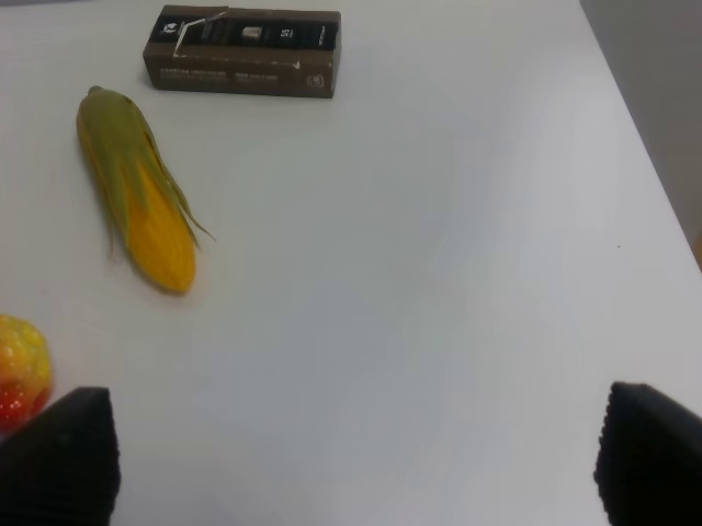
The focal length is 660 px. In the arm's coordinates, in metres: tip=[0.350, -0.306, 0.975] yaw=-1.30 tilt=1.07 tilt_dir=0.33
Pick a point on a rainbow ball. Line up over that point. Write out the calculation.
Rainbow ball: pixel (22, 367)
Where the gripper would land: below the image
Gap right in the image ≈ -0.182 m
Gap up in the image ≈ 0.118 m
Image right, in the arm's axes = (cos(yaw), sin(yaw)) = (cos(-1.30), sin(-1.30)) = (0.267, -0.964)
Image up, in the arm's axes = (-sin(yaw), cos(yaw)) = (0.964, 0.267)
Move = gap right × image right + gap up × image up = -0.182 × (0.267, -0.964) + 0.118 × (0.964, 0.267) = (0.065, 0.207) m
Target = tip + move = (0.350, -0.306) + (0.065, 0.207) = (0.415, -0.099) m
Length of the move = √(0.065² + 0.207²) = 0.217 m
Lined up already (within 0.02 m)? 0.217 ≥ 0.02, so no
